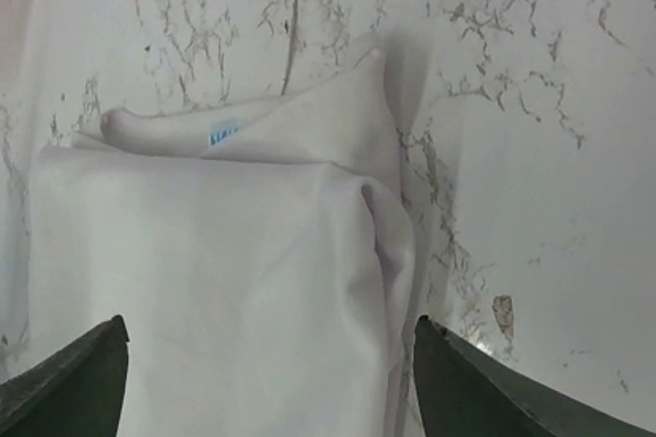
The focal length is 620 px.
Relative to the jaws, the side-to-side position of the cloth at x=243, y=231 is 1.2 cm left.
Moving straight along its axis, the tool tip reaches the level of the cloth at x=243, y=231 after 9.3 cm.
